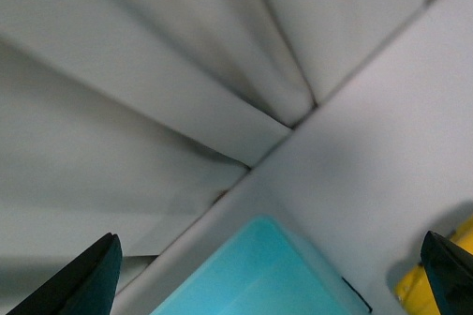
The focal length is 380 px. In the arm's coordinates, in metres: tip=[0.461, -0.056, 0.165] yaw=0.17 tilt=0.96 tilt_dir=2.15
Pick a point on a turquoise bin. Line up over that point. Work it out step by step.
Turquoise bin: at (256, 313)
Where the gripper would land: (380, 270)
Error right in the image: about -0.109 m
Error up in the image: about -0.037 m
Image right, in the arm's axes = (cos(yaw), sin(yaw)) = (cos(0.17), sin(0.17)) = (0.986, 0.169)
Image up, in the arm's axes = (-sin(yaw), cos(yaw)) = (-0.169, 0.986)
Move = error right * image right + error up * image up = -0.109 * (0.986, 0.169) + (-0.037) * (-0.169, 0.986) = (-0.101, -0.055) m
Target = tip + move = (0.461, -0.056) + (-0.101, -0.055) = (0.360, -0.111) m
Distance to move = sqrt((-0.101)^2 + (-0.055)^2) = 0.115 m
Lined up before the move (within 0.02 m)? 0.115 >= 0.02, so no
